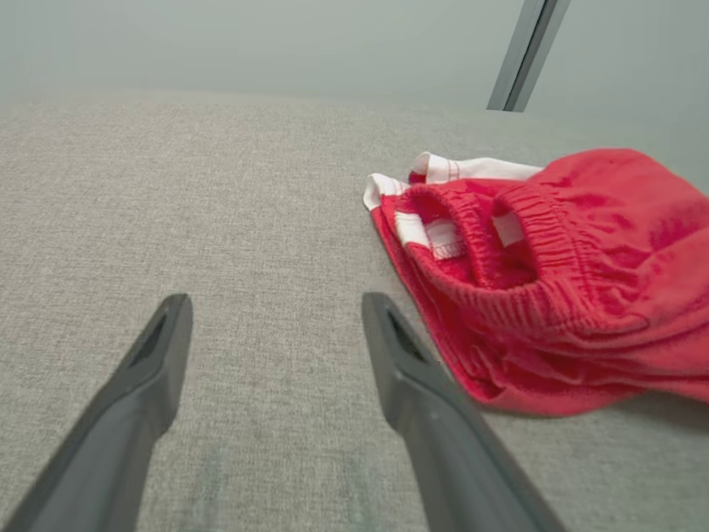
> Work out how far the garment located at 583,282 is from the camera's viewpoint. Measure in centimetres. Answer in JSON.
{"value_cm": 17}
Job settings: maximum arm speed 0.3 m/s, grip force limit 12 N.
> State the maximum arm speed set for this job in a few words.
0.3 m/s
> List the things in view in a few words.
Red and white garment, grey surface, two gripper fingers, pale background, metallic strip
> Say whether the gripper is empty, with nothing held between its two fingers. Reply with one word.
Yes
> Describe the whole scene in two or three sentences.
A crumpled red garment with white trim lies on the right side of a grey, textured surface. Two dark grey gripper fingers reach in from the bottom, with nothing between them. A plain pale wall or panel with a grey metallic strip is in the background.
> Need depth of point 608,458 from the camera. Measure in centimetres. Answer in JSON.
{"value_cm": 16}
